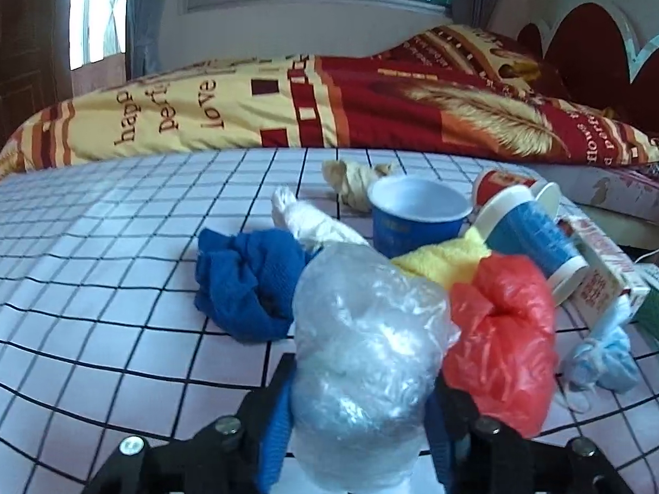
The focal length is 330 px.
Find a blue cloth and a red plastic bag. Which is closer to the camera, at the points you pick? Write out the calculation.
Blue cloth: at (241, 283), depth ≈ 18.8 cm
Red plastic bag: at (502, 337), depth ≈ 13.8 cm
Comparison: 13.8 < 18.8
Closer to the camera: red plastic bag
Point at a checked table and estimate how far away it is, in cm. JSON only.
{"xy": [95, 288], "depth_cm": 21.1}
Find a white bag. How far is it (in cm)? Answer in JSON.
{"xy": [312, 223], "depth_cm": 23.3}
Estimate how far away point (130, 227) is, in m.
0.283
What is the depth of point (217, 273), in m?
0.190
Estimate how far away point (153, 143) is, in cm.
45.6
